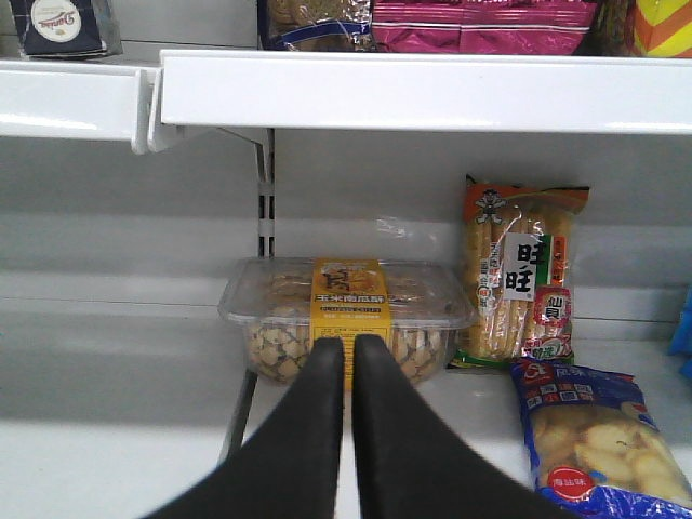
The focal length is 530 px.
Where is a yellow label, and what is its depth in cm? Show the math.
Position in the image: (349, 307)
Edges: (310, 324), (390, 324)
Size in pixels = 390 - 310 = 80 px
Actual size ≈ 7.1 cm
Distance from the camera = focal length × actual size / size in pixels = 530 × 7.1 / 80 = 47.0 cm
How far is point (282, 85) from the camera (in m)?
0.219
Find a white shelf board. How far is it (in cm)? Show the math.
Position in the image: (265, 89)
Edges: (425, 130), (427, 55)
Size in pixels = √((427 - 425)² + (130 - 55)²) = 75 px
Actual size ≈ 3.0 cm
Distance from the camera = focal length × actual size / size in pixels = 530 × 3.0 / 75 = 21.2 cm
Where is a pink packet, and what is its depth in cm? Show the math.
Position in the image: (467, 26)
Edges: (372, 27), (588, 27)
Size in pixels = 588 - 372 = 216 px
Actual size ≈ 12.0 cm
Distance from the camera = focal length × actual size / size in pixels = 530 × 12.0 / 216 = 29.4 cm
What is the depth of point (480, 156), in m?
0.581
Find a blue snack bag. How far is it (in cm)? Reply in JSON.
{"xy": [603, 464], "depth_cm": 38.6}
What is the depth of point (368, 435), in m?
0.087
